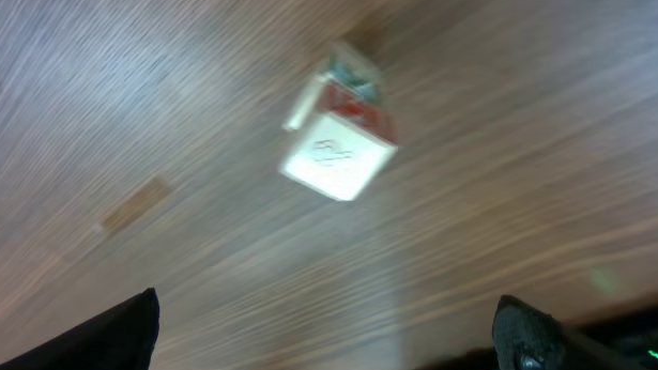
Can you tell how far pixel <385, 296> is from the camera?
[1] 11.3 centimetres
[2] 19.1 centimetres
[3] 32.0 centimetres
3

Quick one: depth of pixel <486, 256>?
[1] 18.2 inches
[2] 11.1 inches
2

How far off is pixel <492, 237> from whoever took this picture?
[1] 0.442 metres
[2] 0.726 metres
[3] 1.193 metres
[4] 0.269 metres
4

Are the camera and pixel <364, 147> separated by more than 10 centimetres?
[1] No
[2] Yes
2

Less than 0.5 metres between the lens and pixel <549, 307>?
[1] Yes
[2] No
1

